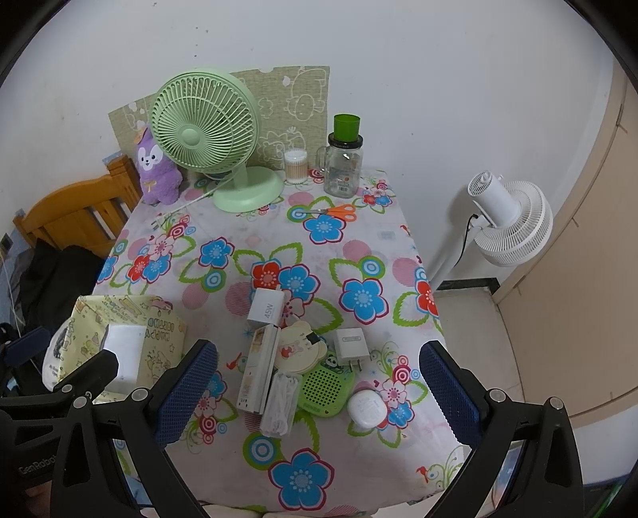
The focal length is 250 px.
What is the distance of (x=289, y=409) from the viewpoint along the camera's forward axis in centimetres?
26.3

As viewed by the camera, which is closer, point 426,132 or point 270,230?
point 270,230

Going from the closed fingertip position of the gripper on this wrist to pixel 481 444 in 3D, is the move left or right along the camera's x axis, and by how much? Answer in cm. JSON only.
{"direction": "right", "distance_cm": 4.5}

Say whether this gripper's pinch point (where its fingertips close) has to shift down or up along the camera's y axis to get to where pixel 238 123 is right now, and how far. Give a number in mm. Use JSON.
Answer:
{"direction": "up", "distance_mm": 271}

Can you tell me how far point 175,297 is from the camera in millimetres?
386

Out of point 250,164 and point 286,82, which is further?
point 250,164

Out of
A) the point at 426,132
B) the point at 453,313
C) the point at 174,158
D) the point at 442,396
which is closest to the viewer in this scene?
the point at 442,396

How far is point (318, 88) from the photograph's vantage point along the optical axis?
447 millimetres

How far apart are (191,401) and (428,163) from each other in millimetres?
755

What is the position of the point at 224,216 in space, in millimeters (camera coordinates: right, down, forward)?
(-206, -125, 509)

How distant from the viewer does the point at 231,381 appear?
310 mm

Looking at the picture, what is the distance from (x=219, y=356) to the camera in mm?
336

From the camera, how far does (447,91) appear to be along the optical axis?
0.429m

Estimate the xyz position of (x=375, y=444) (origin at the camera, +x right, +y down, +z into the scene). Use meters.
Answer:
(0.078, 0.227, 0.259)

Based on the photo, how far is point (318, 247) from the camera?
45.4 cm

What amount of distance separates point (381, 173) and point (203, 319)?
21.85 inches

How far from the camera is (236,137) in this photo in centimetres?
34.1

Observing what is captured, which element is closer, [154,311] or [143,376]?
[143,376]

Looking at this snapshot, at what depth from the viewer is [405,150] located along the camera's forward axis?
0.587 meters

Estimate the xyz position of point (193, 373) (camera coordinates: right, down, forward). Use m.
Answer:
(-0.051, 0.042, 0.086)

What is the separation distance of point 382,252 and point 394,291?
86mm

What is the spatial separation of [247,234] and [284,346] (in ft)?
0.809

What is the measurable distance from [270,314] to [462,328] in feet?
3.809

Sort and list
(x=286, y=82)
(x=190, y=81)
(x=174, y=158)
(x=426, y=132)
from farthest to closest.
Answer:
(x=426, y=132), (x=286, y=82), (x=174, y=158), (x=190, y=81)

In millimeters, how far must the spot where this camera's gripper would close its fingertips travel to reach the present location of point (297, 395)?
196

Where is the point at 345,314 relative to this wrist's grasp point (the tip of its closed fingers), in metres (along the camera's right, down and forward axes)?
(0.044, 0.027, 0.245)

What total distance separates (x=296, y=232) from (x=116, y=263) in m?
0.436
